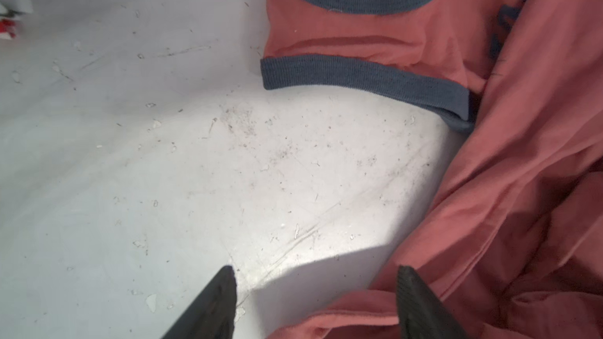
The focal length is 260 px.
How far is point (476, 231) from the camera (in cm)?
19.7
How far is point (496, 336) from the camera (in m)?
0.190
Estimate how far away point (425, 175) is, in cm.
20.5
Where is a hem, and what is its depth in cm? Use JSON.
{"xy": [442, 96], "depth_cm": 18.1}
